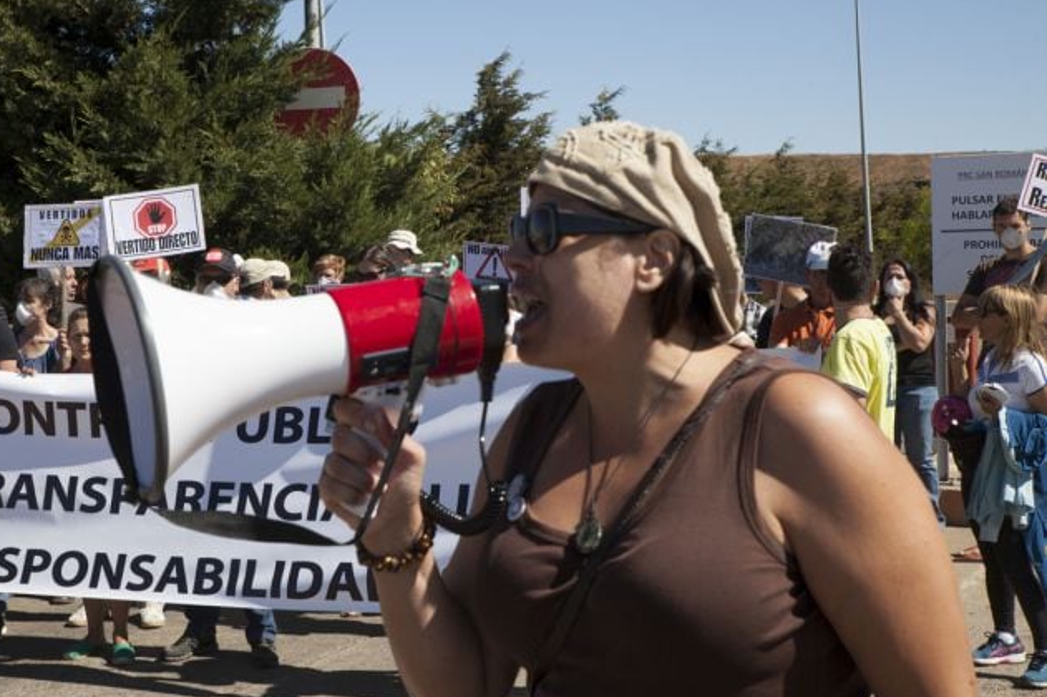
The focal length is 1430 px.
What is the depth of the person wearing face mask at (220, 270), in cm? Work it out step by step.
Endpoints: (218, 248), (218, 297)
True size: about 30.9 cm
Apparent size = 297 - 248 = 49 px
Distance = focal length * true size / apparent size = 1430 * 30.9 / 49 = 901.8 cm
